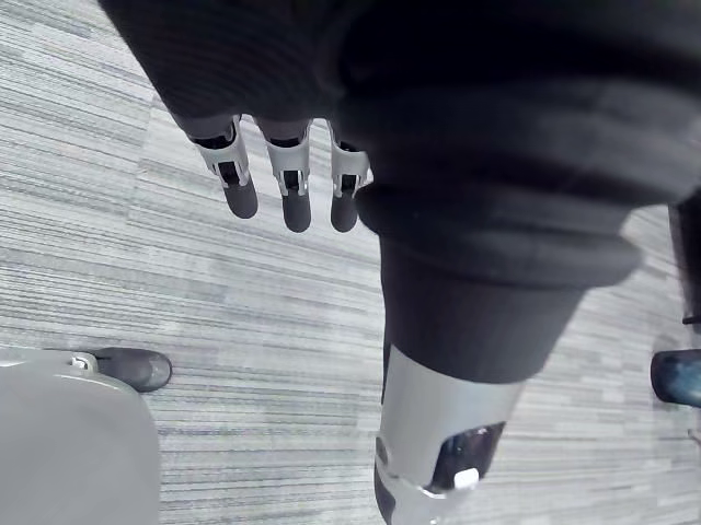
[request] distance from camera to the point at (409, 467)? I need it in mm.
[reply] 73 millimeters
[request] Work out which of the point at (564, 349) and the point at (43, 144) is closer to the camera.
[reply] The point at (43, 144)
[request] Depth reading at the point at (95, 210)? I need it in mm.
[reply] 491 millimeters
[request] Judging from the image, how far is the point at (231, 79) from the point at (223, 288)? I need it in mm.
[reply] 515 millimeters
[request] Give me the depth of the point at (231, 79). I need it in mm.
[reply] 79 millimeters
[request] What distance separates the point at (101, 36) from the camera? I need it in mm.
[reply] 519 millimeters
